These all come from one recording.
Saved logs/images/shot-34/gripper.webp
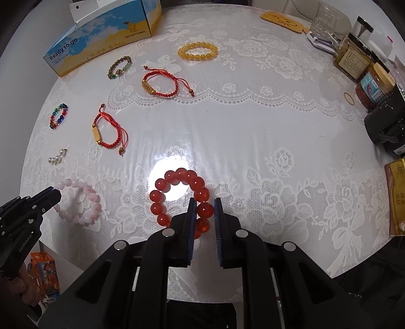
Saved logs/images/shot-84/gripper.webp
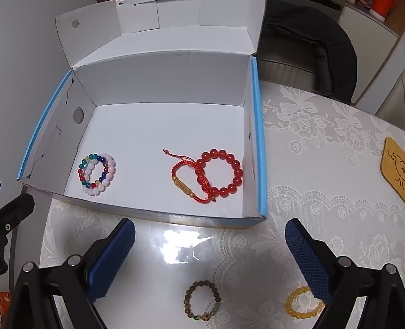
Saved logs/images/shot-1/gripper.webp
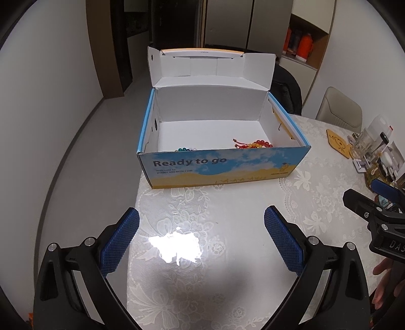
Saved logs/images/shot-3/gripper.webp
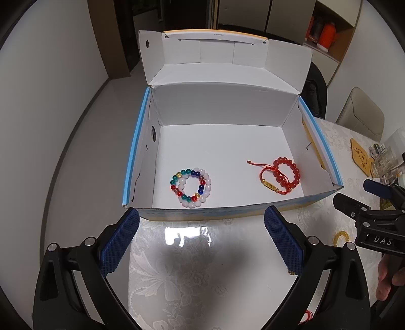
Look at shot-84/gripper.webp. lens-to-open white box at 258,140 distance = 185 mm.
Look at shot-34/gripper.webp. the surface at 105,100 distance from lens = 212 mm.
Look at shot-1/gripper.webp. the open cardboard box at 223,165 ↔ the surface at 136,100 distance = 2070 mm.
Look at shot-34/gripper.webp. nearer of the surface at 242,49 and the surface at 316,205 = The surface at 316,205.
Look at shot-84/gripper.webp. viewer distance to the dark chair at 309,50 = 352 mm.
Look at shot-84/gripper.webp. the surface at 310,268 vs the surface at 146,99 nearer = The surface at 310,268.
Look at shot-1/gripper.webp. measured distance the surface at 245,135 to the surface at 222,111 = 101 mm.
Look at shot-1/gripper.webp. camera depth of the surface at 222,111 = 445 mm.
